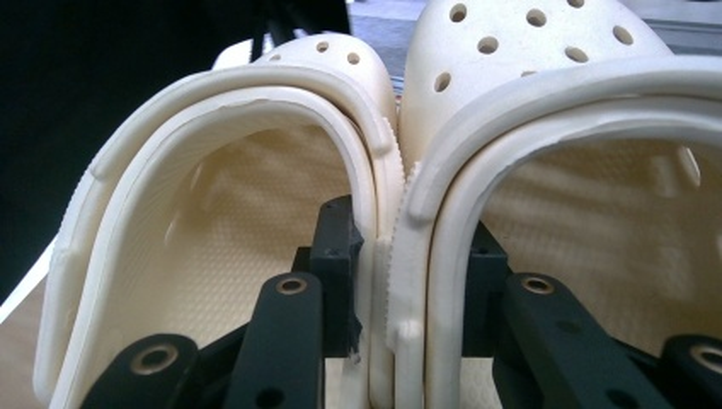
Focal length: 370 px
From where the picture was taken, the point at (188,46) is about 103 centimetres away.
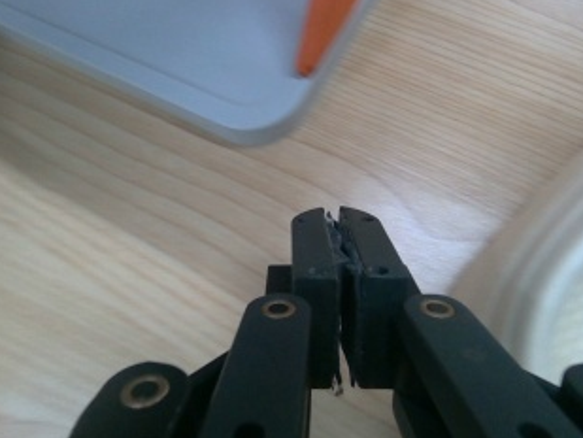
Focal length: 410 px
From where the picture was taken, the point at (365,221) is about 10 centimetres away.
